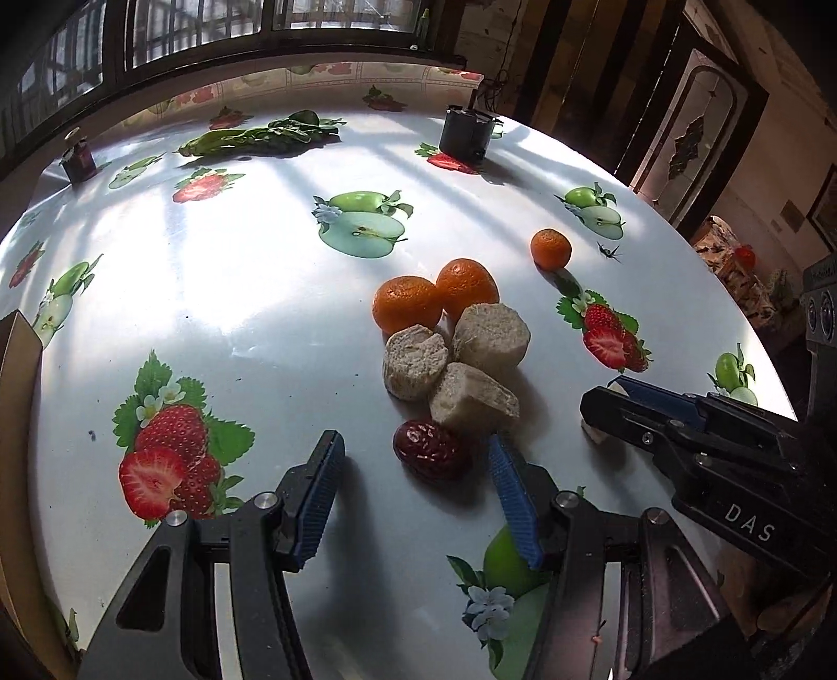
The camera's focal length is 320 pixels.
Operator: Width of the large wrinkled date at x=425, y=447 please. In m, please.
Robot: roughly 0.021 m
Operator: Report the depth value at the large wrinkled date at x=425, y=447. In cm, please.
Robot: roughly 11.7 cm
